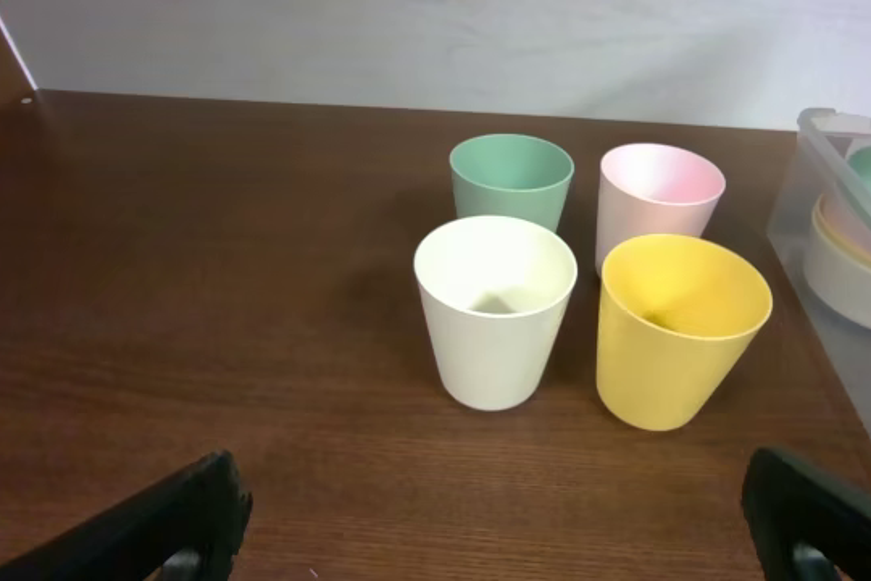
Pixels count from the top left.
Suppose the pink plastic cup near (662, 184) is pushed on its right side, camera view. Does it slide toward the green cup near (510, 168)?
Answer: yes
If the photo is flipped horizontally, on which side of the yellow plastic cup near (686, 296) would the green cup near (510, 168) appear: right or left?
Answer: right
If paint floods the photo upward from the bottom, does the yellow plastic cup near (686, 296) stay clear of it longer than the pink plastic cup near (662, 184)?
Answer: no
